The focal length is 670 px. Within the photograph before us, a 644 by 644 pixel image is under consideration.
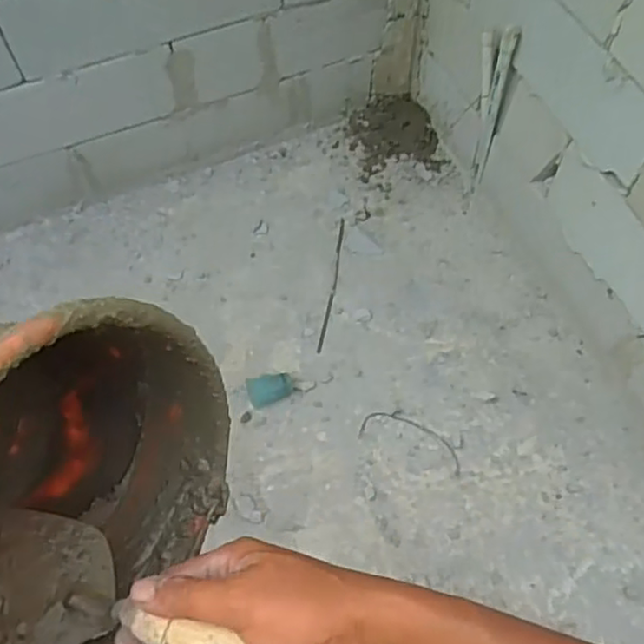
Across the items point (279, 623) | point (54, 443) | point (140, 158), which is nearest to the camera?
point (279, 623)

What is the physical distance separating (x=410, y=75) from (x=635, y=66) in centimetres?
76.1

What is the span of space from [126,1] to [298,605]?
1319 millimetres

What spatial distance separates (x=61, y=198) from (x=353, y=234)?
0.75 m

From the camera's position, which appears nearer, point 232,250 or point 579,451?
point 579,451

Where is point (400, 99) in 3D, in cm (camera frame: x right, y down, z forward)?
(21.4, -60.7, 183.4)

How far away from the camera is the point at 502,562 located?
53.91 inches

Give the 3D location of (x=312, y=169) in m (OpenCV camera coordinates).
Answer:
(-0.026, -0.404, 1.783)

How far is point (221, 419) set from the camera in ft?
1.68

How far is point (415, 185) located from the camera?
1.75m

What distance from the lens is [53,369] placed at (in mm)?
545

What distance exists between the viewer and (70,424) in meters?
0.55

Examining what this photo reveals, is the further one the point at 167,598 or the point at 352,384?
the point at 352,384

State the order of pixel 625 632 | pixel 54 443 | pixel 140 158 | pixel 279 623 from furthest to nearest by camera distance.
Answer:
pixel 140 158
pixel 625 632
pixel 54 443
pixel 279 623

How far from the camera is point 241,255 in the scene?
1676 millimetres

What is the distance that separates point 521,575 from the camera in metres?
1.36

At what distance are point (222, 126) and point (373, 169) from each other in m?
0.41

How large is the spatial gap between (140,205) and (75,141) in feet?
0.81

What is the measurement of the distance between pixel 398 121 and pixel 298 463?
0.95 m

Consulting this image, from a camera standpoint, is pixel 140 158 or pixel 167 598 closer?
pixel 167 598

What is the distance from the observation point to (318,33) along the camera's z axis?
5.163ft

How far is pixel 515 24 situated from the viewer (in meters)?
1.30

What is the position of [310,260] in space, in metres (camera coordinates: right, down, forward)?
(-0.029, -0.152, 1.669)
